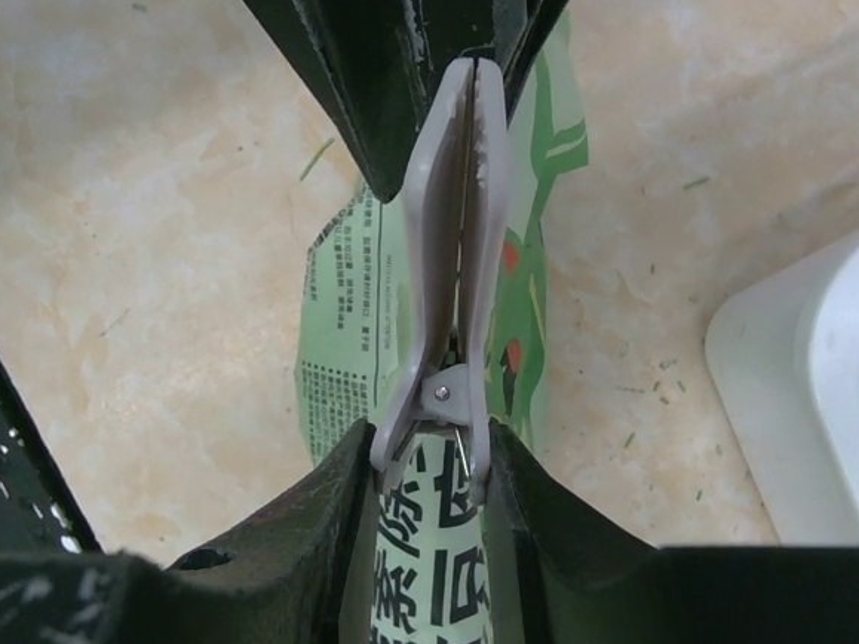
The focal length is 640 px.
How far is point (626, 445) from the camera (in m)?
0.346
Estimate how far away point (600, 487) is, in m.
0.347
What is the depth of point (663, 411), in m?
0.346
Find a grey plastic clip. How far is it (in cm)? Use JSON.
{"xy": [457, 183], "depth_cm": 11.5}
